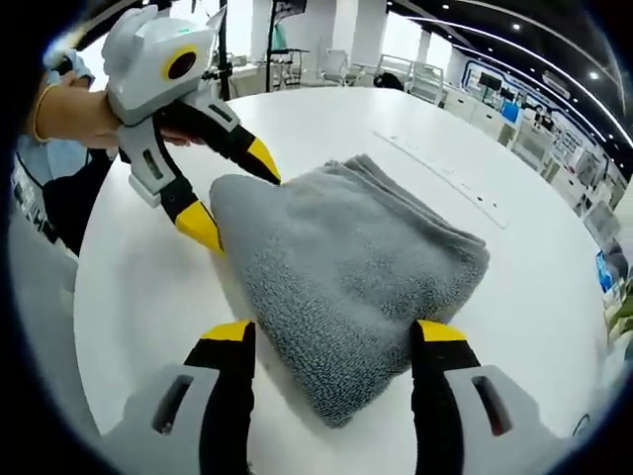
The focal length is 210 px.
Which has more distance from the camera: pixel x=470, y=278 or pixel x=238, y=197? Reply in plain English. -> I think pixel x=238, y=197.
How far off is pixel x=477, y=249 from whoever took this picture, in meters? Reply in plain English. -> About 0.125 m from the camera.
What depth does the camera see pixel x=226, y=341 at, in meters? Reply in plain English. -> 0.079 m from the camera.
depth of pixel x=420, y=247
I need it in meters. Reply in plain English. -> Roughly 0.140 m from the viewpoint.
